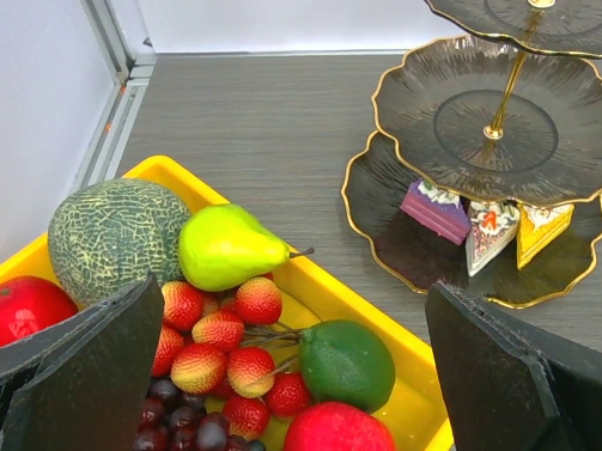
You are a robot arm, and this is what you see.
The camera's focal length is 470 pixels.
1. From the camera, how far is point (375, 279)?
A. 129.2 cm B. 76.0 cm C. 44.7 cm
C
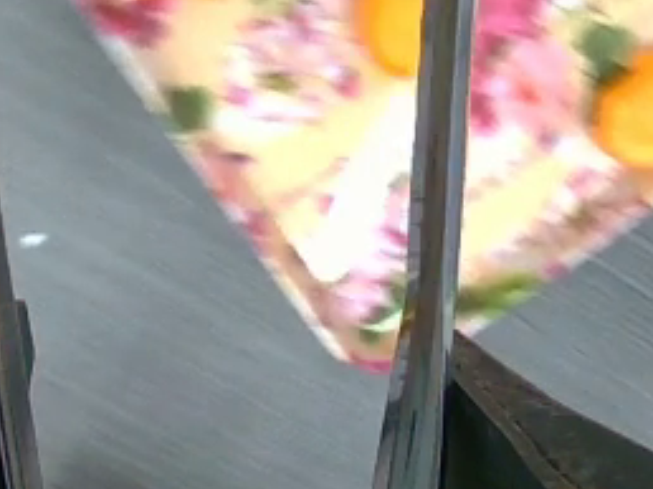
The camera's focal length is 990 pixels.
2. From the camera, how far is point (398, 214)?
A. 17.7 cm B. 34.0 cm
B
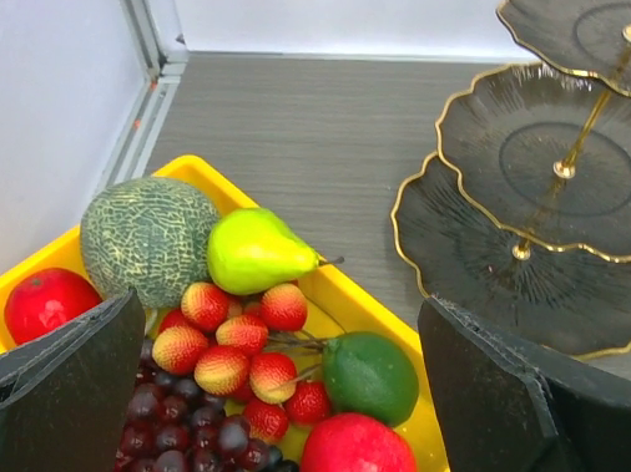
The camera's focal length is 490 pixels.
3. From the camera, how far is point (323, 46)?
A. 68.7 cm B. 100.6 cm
A
